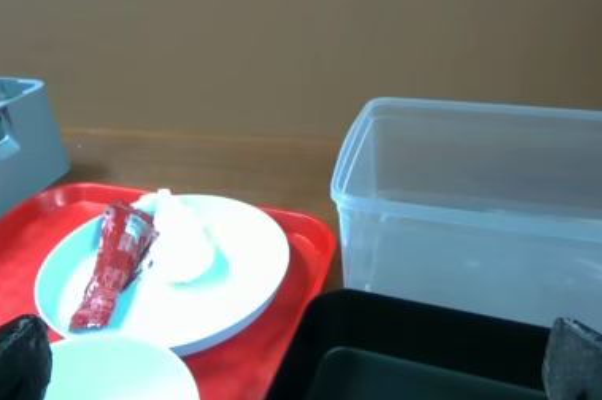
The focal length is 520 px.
is the white tissue on the right or left of the robot hand in this shot? -> left
Is the claw left of the plate seen at x=191, y=315? -> No
Horizontal direction for moving the white tissue to the black tray seen at x=402, y=369? (left/right) -> right
Would the fingertips end up beyond the white tissue if the gripper moved forward exactly 0.36 meters? -> Yes
